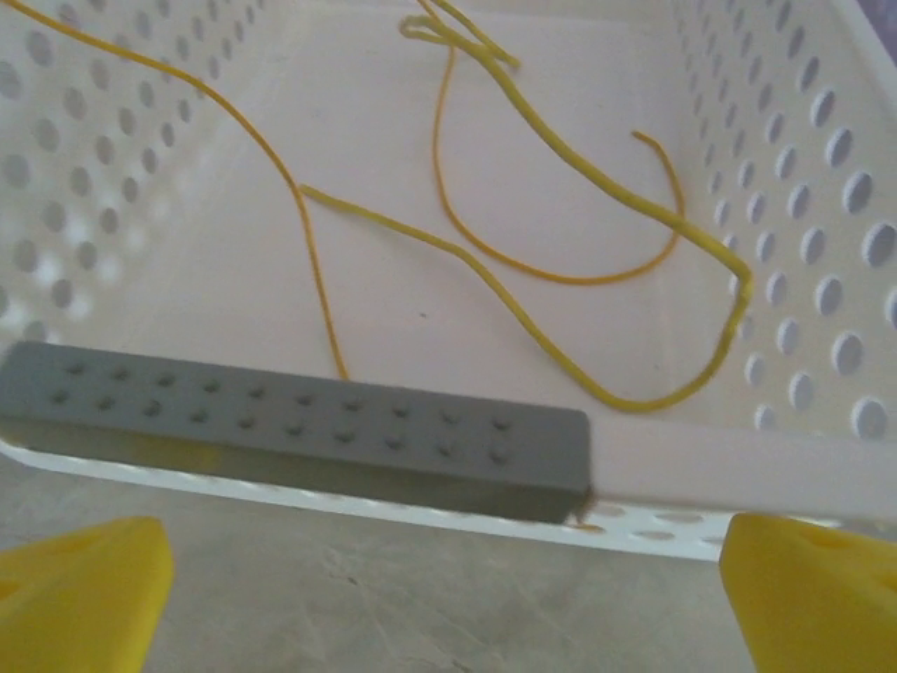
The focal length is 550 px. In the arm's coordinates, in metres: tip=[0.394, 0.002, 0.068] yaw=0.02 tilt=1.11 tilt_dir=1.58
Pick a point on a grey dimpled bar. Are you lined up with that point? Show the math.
Grey dimpled bar: at (295, 428)
Where the gripper would land if it went straight down: (445, 546)
Gap right in the image ≈ -0.020 m
Gap up in the image ≈ 0.004 m
Image right, in the arm's axes = (cos(yaw), sin(yaw)) = (cos(0.02), sin(0.02)) = (1.000, 0.020)
Image up, in the arm's axes = (-sin(yaw), cos(yaw)) = (-0.020, 1.000)
Move = gap right × image right + gap up × image up = -0.020 × (1.000, 0.020) + 0.004 × (-0.020, 1.000) = (-0.020, 0.004) m
Target = tip + move = (0.394, 0.002) + (-0.020, 0.004) = (0.374, 0.006) m
Distance to move = √((-0.020)² + 0.004²) = 0.02040 m
Lined up (within 0.02 m)? 0.02040 ≥ 0.02, so no
